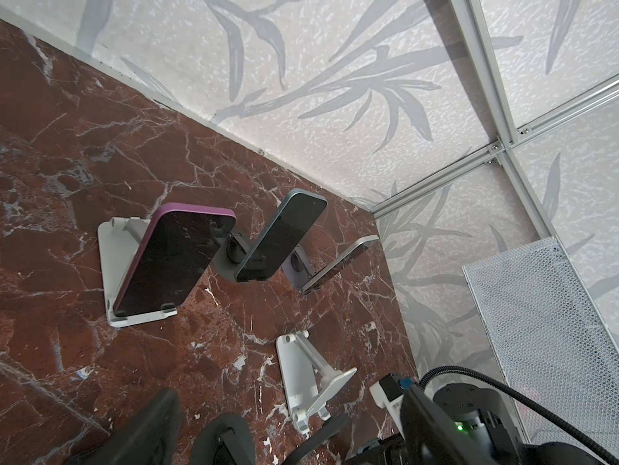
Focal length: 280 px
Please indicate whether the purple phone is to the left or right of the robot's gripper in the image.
Left
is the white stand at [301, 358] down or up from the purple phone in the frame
Down
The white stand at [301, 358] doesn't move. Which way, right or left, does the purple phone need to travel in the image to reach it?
Right
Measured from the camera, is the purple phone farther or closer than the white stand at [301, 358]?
Closer
